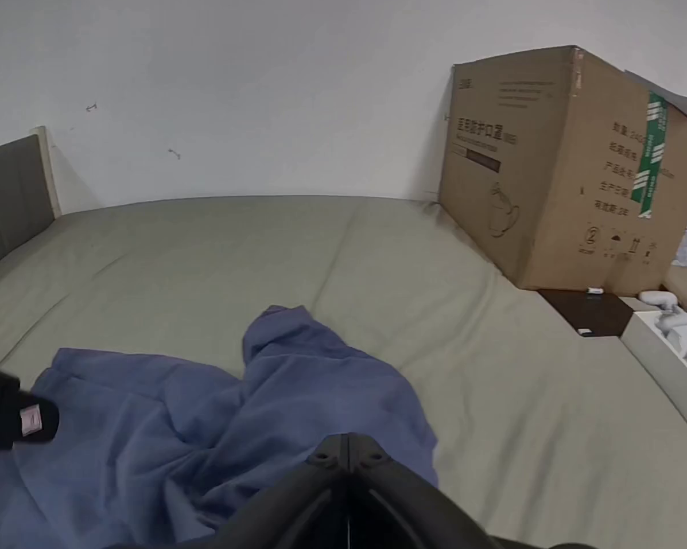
(1) Estimate the true distance between the spot at [307, 395] and the spot at [439, 135].
A. 101.7 cm B. 57.8 cm
Solution: A.
(2) Distance from camera: which is greater, the spot at [339, 172] or the spot at [307, 395]?
A. the spot at [339, 172] B. the spot at [307, 395]
Solution: A.
(3) Tell me how much more distant the spot at [439, 135] is than the spot at [232, 359].
A. 64.0 cm B. 235.5 cm C. 452.0 cm D. 122.8 cm
Solution: A.
(4) What's the distance to the spot at [516, 254] from the camera position?
A. 9.9 cm B. 18.4 cm C. 63.0 cm D. 34.0 cm
Solution: C.
(5) which of the spot at [493, 251] and the spot at [597, 479] does the camera see from farther away
A. the spot at [493, 251] B. the spot at [597, 479]
Solution: A.
(6) Estimate, in the real 3D scene, the distance from the spot at [339, 172] to the spot at [516, 254].
A. 34.6 cm B. 65.8 cm
Solution: B.
